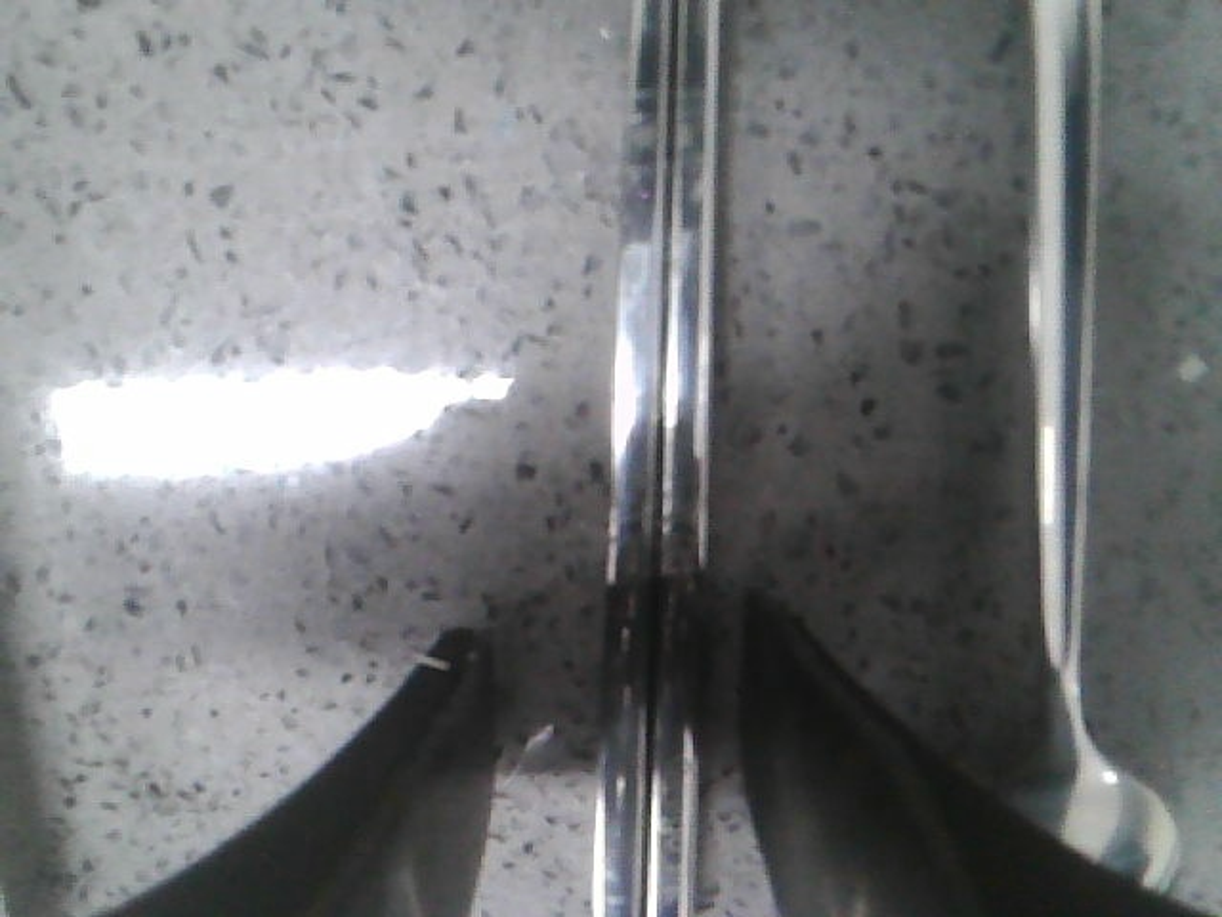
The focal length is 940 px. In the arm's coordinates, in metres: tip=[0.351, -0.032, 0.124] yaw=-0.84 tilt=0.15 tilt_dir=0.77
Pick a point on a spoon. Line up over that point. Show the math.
Spoon: at (1079, 797)
Going straight down, the gripper lands at: (628, 661)
Error right in the picture ≈ 0.060 m
Error up in the picture ≈ -0.022 m
Picture right, in the arm's axes = (cos(yaw), sin(yaw)) = (cos(-0.84), sin(-0.84)) = (0.667, -0.745)
Picture up, in the arm's axes = (-sin(yaw), cos(yaw)) = (0.745, 0.667)
Move = error right × picture right + error up × picture up = 0.060 × (0.667, -0.745) + (-0.022) × (0.745, 0.667) = (0.024, -0.059) m
Goal = tip + move = (0.351, -0.032) + (0.024, -0.059) = (0.375, -0.091) m
Length of the move = √(0.024² + (-0.059)²) = 0.064 m
Lined up to begin with (within 0.02 m)? 0.064 ≥ 0.02, so no
